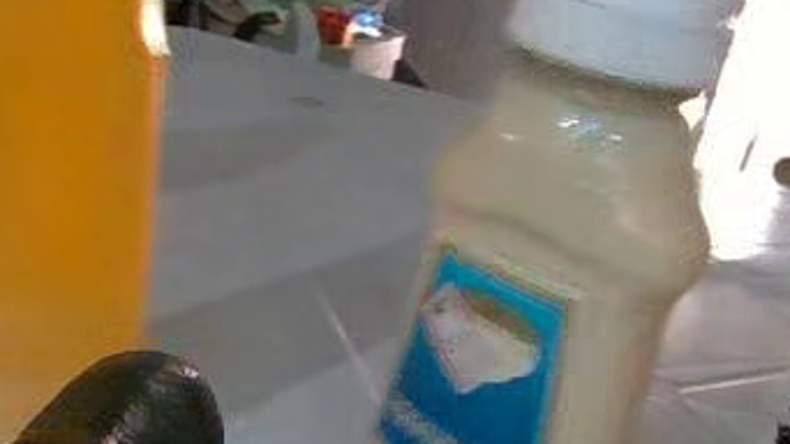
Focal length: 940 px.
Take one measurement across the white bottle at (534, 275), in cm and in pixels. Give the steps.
True size ≈ 4.7 cm
Edges: (429, 245), (667, 313)
Apparent size = √((667 - 429)² + (313 - 245)²) = 248 px
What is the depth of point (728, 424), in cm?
30.4
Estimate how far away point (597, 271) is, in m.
0.160
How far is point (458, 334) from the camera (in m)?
0.178
